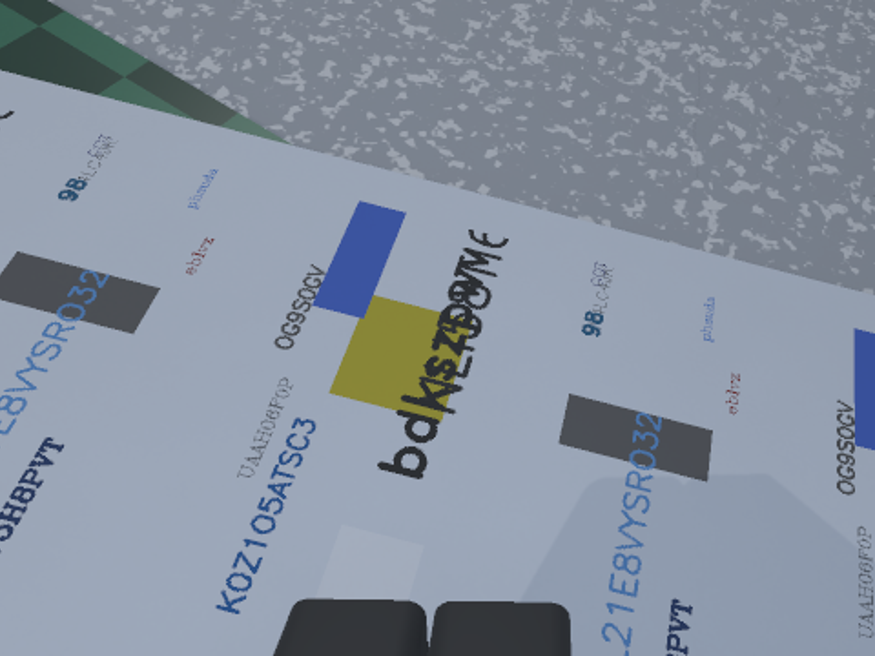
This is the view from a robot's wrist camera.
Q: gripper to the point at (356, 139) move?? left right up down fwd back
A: 0.027 m left; 0.031 m up; 0.103 m forward
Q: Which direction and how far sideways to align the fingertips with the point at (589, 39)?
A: 0.021 m right
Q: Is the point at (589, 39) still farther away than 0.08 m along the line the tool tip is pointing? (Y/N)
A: Y
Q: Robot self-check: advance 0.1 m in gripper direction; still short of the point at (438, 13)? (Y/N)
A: Y
